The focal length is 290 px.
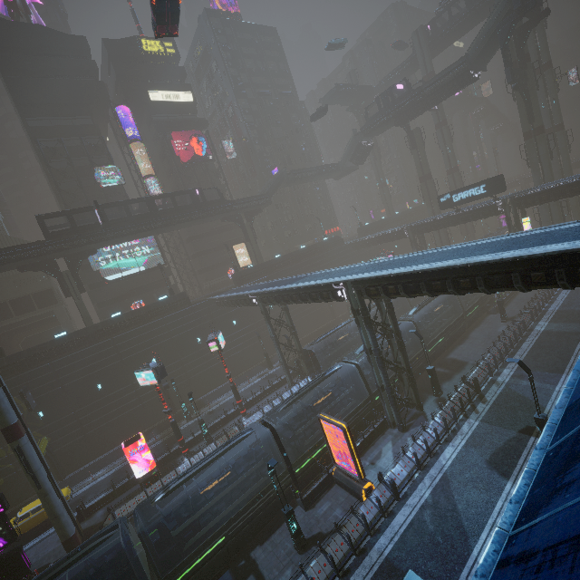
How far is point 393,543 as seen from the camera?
14125mm

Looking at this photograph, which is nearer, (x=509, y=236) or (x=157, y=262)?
(x=509, y=236)

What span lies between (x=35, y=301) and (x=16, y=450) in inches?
1261

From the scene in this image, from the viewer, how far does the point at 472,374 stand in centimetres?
2328

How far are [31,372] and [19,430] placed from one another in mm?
13983

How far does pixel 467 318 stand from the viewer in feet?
105

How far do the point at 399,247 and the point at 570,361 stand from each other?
154ft

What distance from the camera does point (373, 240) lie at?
53.7 meters

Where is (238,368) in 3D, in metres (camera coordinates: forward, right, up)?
(42.91, -7.58, -11.60)

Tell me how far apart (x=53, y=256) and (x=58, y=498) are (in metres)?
26.5

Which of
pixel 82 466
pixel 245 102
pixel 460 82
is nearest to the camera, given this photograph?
pixel 82 466

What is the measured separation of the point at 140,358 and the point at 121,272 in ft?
52.0

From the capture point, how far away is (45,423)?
30.6 m

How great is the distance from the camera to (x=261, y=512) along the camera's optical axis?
17.1 metres

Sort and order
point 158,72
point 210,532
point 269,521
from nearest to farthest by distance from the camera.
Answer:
point 210,532 → point 269,521 → point 158,72

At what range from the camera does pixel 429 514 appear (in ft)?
48.8

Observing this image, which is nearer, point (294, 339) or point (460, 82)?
point (294, 339)

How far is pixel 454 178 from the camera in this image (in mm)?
57812

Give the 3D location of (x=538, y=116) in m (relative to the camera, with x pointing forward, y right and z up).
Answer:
(37.91, 32.52, 22.68)

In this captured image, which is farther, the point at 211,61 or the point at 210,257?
the point at 211,61

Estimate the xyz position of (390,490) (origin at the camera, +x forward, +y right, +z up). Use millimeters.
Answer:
(16312, 5633, -11291)

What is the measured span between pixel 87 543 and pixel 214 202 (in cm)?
3862

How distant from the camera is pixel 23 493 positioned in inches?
1152
